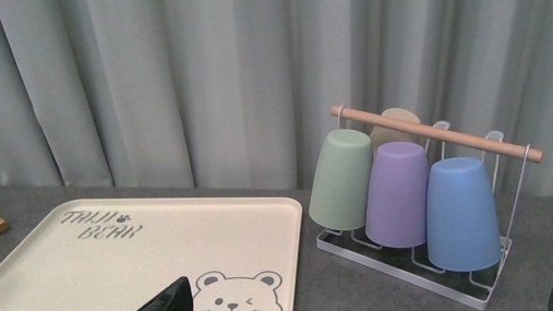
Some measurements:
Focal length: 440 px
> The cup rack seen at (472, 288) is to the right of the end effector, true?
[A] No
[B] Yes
B
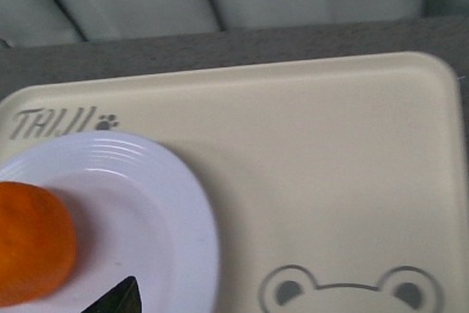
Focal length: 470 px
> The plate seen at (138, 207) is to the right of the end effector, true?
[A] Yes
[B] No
B
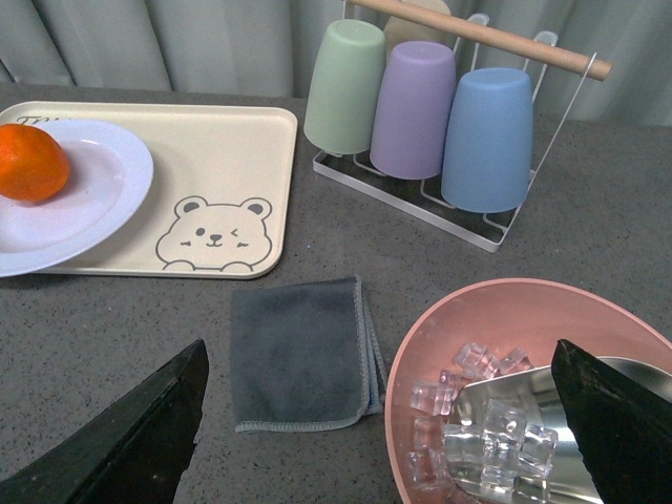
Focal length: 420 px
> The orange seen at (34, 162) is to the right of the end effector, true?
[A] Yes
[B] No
B
